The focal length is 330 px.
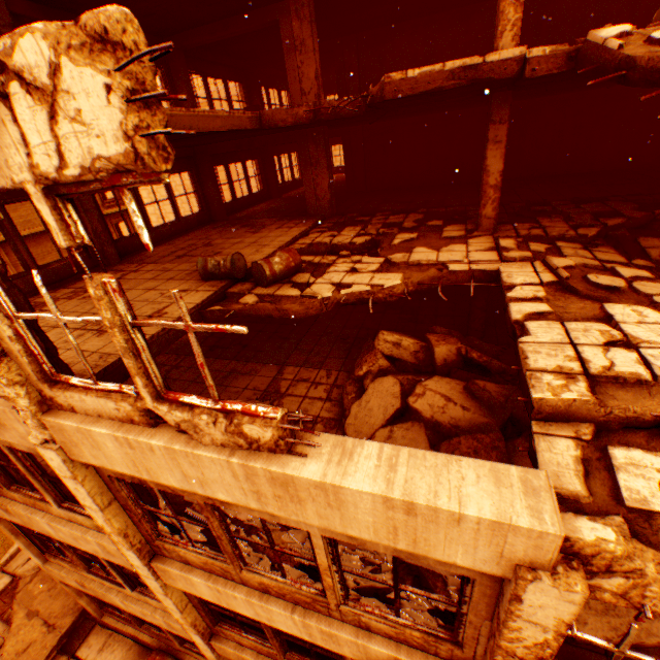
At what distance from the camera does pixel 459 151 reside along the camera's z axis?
13602 millimetres

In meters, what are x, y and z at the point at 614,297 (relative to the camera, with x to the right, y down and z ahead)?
(4.05, -0.46, 4.70)

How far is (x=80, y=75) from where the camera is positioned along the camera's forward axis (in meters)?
1.63

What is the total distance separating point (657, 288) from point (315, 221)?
8.71m

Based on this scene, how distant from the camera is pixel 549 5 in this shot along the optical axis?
10.8m

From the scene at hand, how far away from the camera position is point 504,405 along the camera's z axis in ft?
17.3

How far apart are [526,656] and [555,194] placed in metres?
11.4

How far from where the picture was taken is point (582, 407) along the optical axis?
308 centimetres

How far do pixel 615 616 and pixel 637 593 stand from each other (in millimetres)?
2105

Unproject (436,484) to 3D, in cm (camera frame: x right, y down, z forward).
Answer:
(75, 109, 233)

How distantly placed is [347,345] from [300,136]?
688cm

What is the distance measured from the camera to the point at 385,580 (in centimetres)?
343

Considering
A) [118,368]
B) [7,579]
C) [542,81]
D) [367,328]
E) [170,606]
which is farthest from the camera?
[7,579]

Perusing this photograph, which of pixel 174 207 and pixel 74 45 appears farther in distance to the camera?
pixel 174 207

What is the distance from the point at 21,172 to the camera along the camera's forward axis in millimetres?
2070

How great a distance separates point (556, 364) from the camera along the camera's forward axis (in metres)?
3.50

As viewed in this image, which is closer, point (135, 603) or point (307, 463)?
point (307, 463)

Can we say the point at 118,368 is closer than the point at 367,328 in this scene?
Yes

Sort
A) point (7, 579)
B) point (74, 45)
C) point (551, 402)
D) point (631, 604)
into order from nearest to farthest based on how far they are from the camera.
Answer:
point (74, 45), point (631, 604), point (551, 402), point (7, 579)

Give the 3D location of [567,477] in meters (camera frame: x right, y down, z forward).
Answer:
(2.00, 1.25, 2.78)

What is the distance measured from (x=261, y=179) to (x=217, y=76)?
4.48 m

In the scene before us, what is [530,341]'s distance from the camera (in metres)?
3.91

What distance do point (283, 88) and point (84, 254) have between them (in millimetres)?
14851
